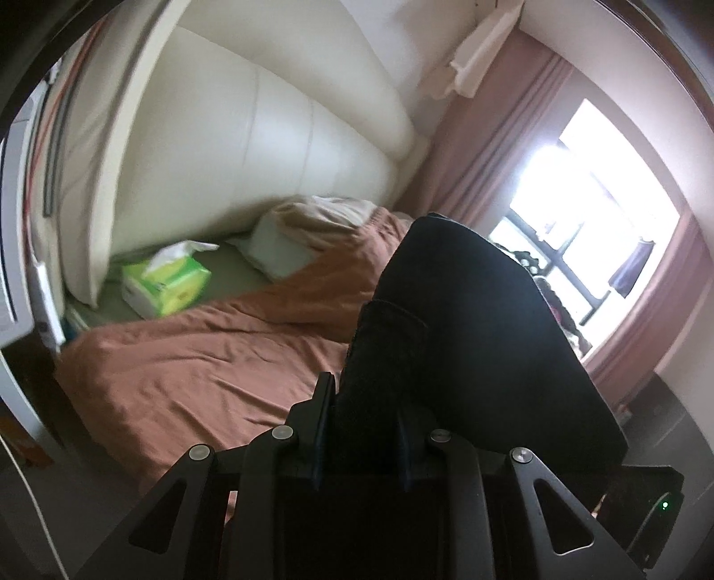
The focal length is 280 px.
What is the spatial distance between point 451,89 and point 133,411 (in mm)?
1663

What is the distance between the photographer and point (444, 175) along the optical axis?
1.47m

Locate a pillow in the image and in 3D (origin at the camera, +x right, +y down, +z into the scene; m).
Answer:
(286,249), at (-0.152, -0.122, 0.552)

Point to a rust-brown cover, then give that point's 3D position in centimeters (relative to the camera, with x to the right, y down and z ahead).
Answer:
[201, 360], at (-21.4, 7.1, 32.3)

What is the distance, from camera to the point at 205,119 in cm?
30.8

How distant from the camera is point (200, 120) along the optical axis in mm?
300

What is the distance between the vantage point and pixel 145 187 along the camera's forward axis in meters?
0.28

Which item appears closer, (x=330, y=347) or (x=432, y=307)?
(x=432, y=307)

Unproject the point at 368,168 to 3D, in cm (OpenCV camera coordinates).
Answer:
(4.0, -57.3, 103.1)

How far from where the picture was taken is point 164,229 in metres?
0.36

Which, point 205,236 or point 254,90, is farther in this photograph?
point 205,236

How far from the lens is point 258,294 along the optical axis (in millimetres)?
486

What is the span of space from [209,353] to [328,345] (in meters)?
0.23

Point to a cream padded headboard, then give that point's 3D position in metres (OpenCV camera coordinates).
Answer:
(276, 134), at (-0.169, -0.354, 0.461)

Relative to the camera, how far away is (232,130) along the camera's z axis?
0.36 m

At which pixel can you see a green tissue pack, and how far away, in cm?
(166, 282), 30.9 cm

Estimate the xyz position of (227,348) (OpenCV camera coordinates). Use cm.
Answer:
(-19.5, 6.0, 37.3)

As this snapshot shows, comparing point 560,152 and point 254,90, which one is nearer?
point 254,90

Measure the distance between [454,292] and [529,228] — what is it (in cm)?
267.5

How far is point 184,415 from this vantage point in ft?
0.83

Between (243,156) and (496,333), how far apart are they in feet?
1.66

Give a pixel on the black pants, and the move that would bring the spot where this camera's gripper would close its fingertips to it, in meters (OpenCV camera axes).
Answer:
[468,330], offset (0.044, -0.026, -0.027)
